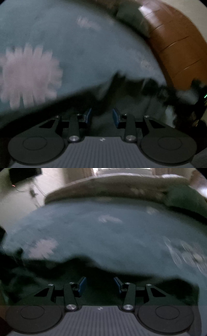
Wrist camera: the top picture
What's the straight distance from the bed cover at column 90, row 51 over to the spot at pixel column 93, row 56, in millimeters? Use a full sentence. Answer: A straight line from the bed cover at column 90, row 51 to the spot at pixel column 93, row 56 would be 18mm long.
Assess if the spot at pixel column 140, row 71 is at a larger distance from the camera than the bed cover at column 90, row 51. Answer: yes
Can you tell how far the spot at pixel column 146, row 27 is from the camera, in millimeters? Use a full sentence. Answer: The spot at pixel column 146, row 27 appears at a camera distance of 775mm.
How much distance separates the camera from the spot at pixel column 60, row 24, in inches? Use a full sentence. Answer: The estimated depth of the spot at pixel column 60, row 24 from the camera is 9.4in.
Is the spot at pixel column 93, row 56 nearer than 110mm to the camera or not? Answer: no
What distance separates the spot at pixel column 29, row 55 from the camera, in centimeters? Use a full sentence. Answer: In this image, the depth of the spot at pixel column 29, row 55 is roughly 14.6cm.
